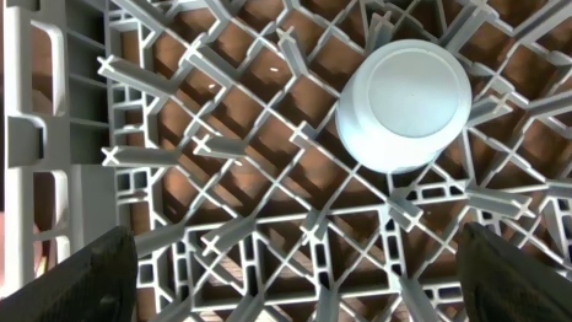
how far is the hand from the inverted cup at (405, 105) at the finger tips
Give it in centimetres.
Distance from the claw tips to the inverted cup at (405, 105) is estimated at 11.3 centimeters.
